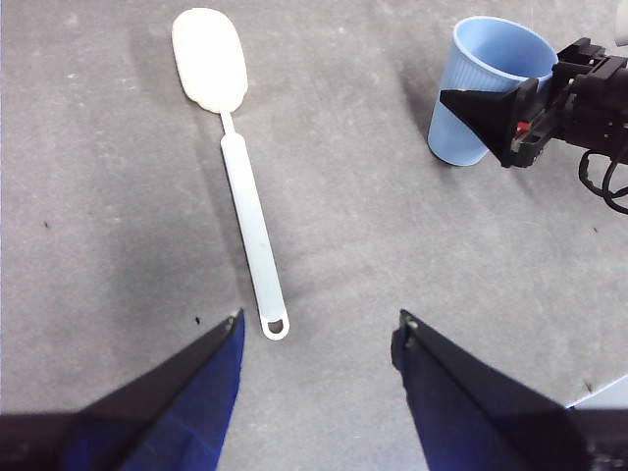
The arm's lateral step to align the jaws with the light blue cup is 15.2 centimetres right.
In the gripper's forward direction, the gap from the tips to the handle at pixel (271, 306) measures 16.6 centimetres.
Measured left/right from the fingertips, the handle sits 3.6 centimetres left.
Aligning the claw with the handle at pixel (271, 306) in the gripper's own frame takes 3.6 centimetres left and 8.7 centimetres down.
